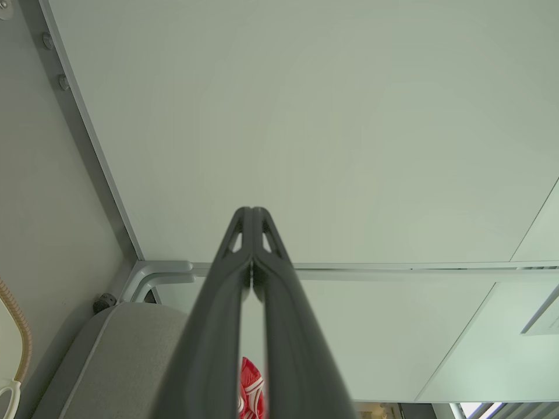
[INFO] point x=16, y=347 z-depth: 0.357m
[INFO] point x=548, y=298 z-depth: 1.033m
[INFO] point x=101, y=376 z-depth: 0.530m
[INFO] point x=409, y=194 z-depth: 0.768m
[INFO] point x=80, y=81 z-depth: 0.551m
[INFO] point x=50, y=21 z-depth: 0.479m
